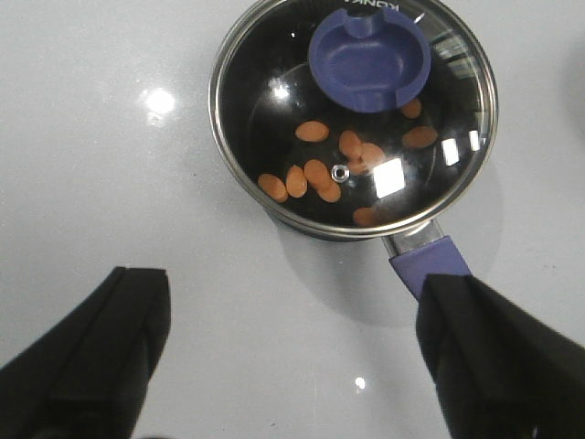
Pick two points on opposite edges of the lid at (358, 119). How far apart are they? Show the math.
True size ≈ 16.9 cm
Edges: (211, 119), (495, 119)
Size in the image = 495 − 211 = 284 px
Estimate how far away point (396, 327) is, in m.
0.326
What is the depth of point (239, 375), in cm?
32.0
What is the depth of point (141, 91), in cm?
36.9
